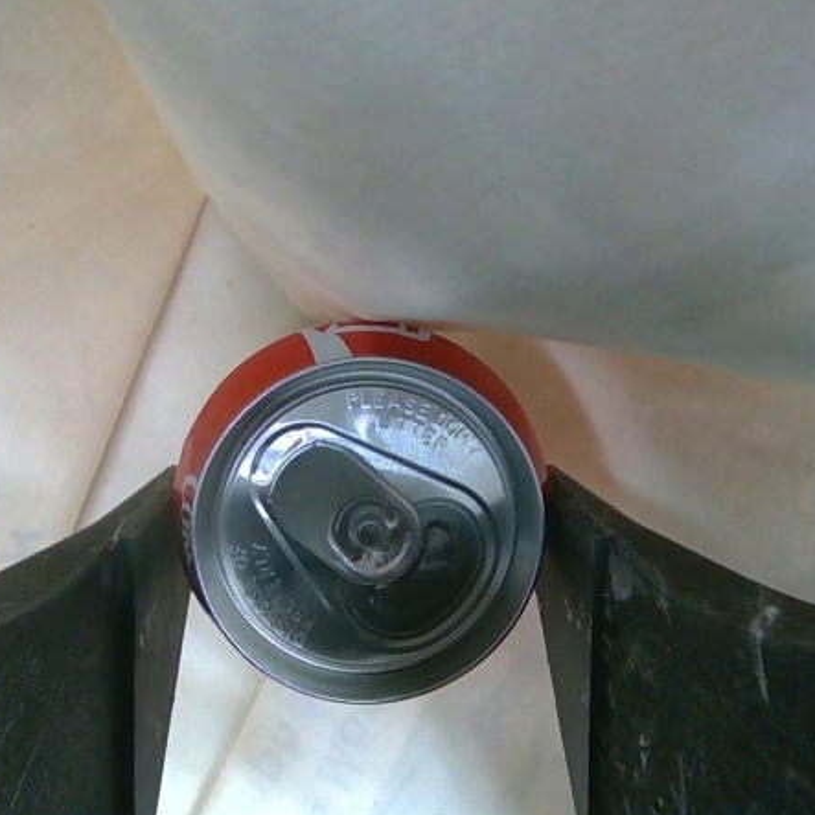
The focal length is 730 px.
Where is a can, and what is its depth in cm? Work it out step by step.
Location: (361, 475)
Opposite edges: (353, 701), (364, 323)
Size in pixels = sqrt((364 - 353)^2 + (701 - 323)^2) = 378 px
Real size ≈ 6.1 cm
Distance = focal length * real size / size in pixels = 730 * 6.1 / 378 = 11.8 cm
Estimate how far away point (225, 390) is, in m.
0.117
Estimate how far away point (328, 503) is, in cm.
11.0
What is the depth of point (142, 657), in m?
0.110
